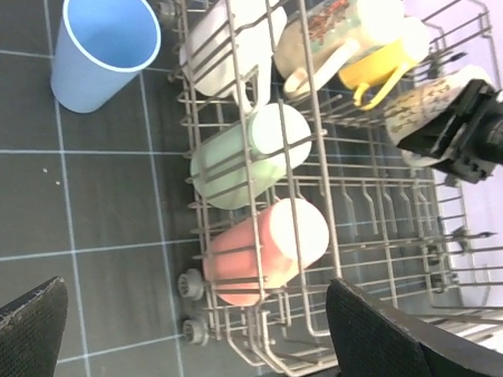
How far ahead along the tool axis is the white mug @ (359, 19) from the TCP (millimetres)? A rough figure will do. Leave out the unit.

401

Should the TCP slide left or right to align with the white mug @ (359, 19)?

right

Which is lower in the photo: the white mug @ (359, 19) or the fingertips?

the fingertips

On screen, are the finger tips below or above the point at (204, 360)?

above

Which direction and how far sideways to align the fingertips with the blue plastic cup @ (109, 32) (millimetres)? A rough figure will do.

left by 90

